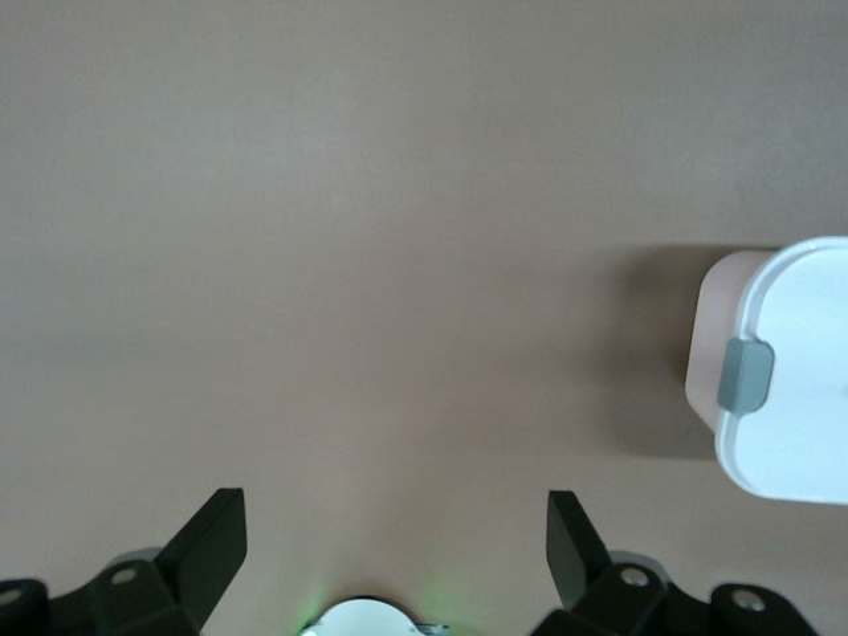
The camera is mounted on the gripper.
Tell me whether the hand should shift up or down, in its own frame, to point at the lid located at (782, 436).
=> down
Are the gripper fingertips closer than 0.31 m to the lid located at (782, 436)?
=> nope
